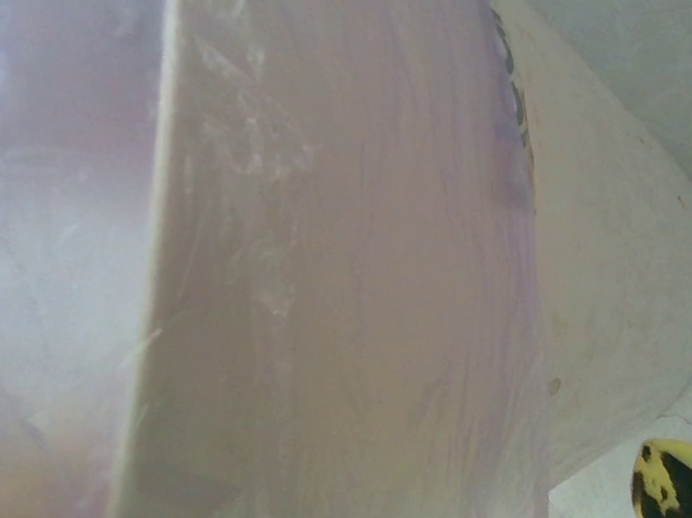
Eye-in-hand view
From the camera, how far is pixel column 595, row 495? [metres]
0.300

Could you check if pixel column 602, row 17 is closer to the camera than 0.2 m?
no

